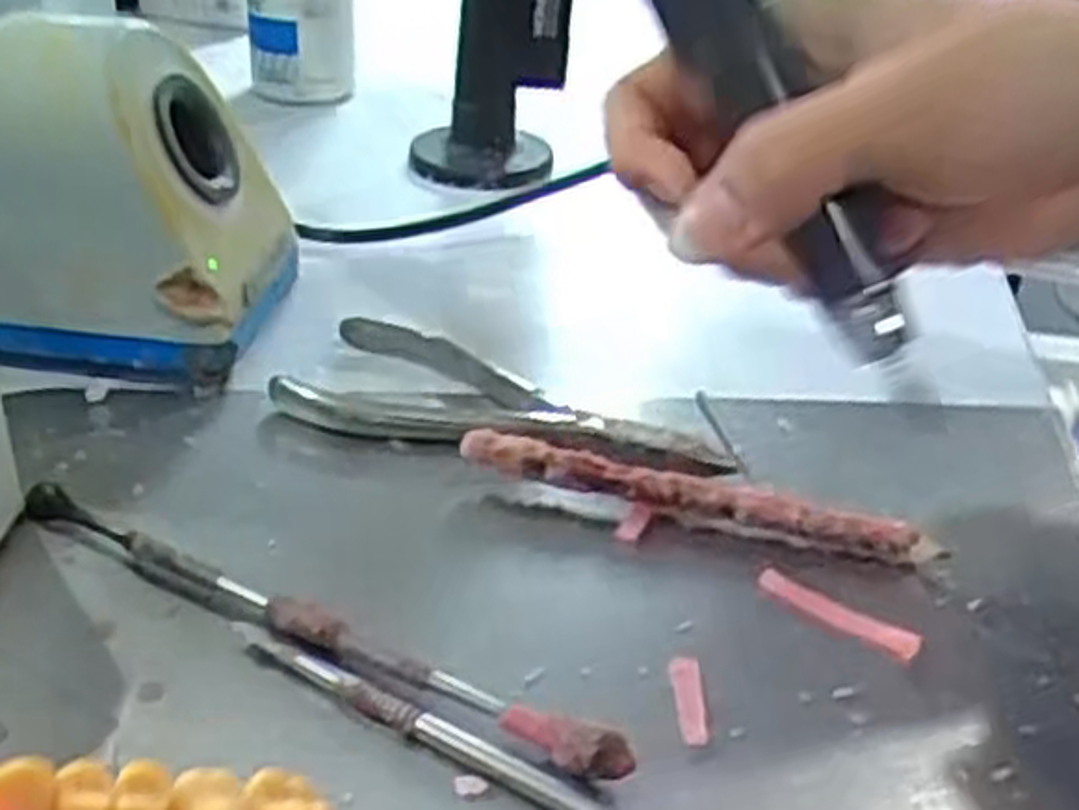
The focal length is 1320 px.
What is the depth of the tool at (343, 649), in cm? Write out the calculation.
Edges: (27, 493), (631, 769)
True size parallel to the image plane ≈ 15.1 cm
Size in the image = √((631 − 27)² + (769 − 493)²) = 664 px
Depth = focal length × true size ÷ size in the image = 1320 × 15.1 ÷ 664 = 30.0 cm
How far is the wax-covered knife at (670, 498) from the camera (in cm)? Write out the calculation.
Edges: (460, 450), (939, 548)
True size parallel to the image plane ≈ 12.6 cm
Size in the image = √((939 − 460)² + (548 − 450)²) = 489 px
Depth = focal length × true size ÷ size in the image = 1320 × 12.6 ÷ 489 = 34.0 cm
